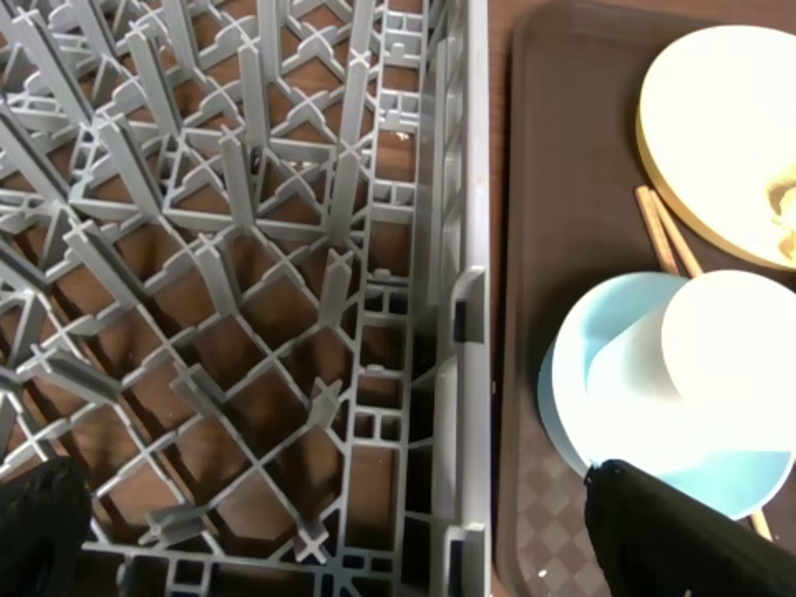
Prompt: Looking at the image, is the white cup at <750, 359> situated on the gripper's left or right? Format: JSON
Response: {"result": "right"}

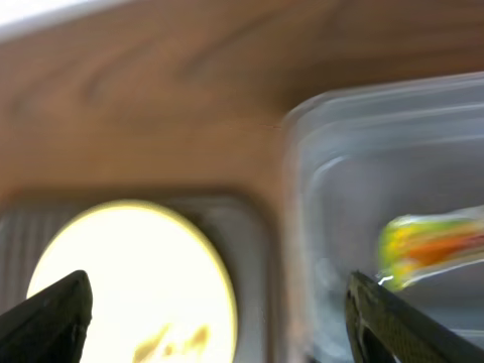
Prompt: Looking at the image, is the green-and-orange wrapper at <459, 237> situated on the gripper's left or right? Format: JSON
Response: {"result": "right"}

